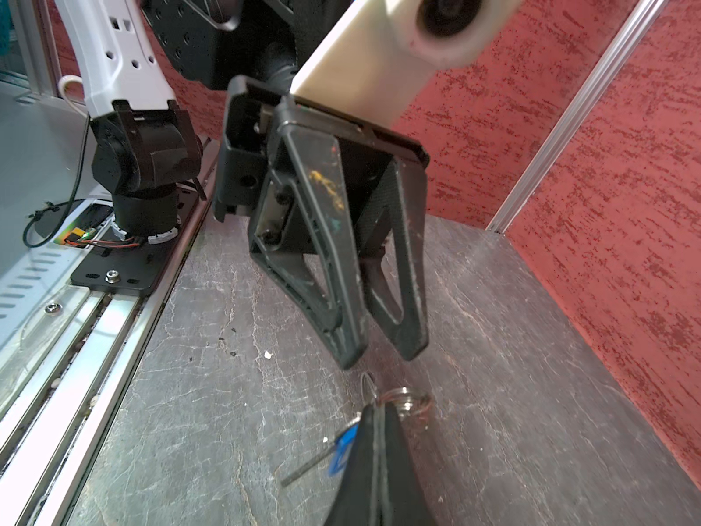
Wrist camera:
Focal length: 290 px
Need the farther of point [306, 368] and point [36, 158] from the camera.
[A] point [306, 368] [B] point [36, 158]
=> [B]
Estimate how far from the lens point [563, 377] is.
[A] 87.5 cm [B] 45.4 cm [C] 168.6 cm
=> [B]
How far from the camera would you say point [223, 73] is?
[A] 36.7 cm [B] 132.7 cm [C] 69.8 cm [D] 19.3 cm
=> [D]
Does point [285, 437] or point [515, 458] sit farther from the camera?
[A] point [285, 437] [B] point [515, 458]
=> [B]
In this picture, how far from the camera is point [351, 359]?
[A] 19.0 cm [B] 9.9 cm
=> [B]
